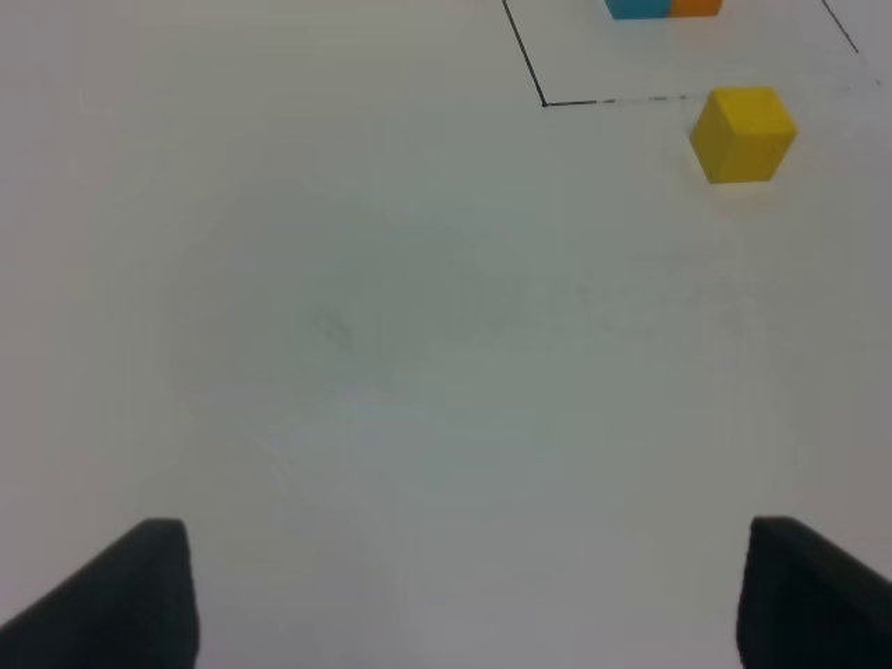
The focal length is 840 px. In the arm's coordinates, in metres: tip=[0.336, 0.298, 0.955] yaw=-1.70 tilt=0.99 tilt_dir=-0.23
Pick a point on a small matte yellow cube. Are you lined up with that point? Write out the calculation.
Small matte yellow cube: pixel (744, 133)
Spot straight below the gripper: below the image
Error right in the image ≈ 0.191 m
Error up in the image ≈ 0.313 m
Image right, in the arm's axes = (cos(yaw), sin(yaw)) = (cos(-1.70), sin(-1.70)) = (-0.129, -0.992)
Image up, in the arm's axes = (-sin(yaw), cos(yaw)) = (0.992, -0.129)
Move = error right * image right + error up * image up = 0.191 * (-0.129, -0.992) + 0.313 * (0.992, -0.129) = (0.286, -0.230) m
Goal = tip + move = (0.336, 0.298) + (0.286, -0.230) = (0.622, 0.068) m
Distance to move = sqrt(0.286^2 + (-0.230)^2) = 0.367 m
Lined up (within 0.02 m)? 0.367 >= 0.02, so no
